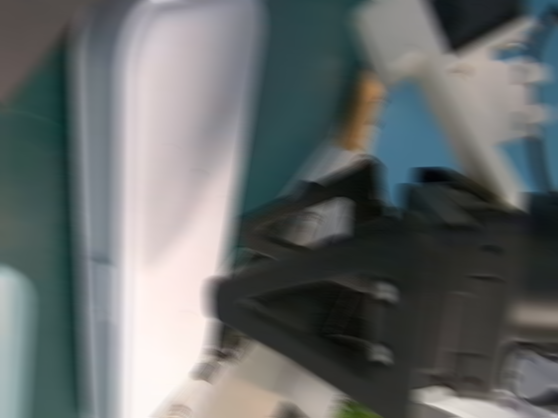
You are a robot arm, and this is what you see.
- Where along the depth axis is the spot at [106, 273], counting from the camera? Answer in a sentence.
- The estimated depth of the spot at [106, 273] from the camera is 183mm.
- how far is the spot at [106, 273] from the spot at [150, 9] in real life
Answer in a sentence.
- As the crow flies, the spot at [150, 9] to the spot at [106, 273] is 98mm.
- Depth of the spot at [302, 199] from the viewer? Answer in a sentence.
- Judging by eye, the spot at [302, 199] is 283mm from the camera.
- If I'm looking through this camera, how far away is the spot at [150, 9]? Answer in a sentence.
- Relative to the camera, the spot at [150, 9] sits at a depth of 145mm.
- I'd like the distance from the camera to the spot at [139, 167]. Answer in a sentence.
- From the viewpoint of this photo, the spot at [139, 167] is 162mm away.
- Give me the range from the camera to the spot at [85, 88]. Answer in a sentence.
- Seen from the camera, the spot at [85, 88] lies at a depth of 150mm.
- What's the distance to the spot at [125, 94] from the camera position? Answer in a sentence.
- Judging by eye, the spot at [125, 94] is 146mm from the camera.
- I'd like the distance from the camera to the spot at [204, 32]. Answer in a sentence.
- The spot at [204, 32] has a depth from the camera of 176mm.
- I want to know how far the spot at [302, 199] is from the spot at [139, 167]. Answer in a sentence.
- In the real scene, the spot at [302, 199] and the spot at [139, 167] are separated by 136mm, point to point.
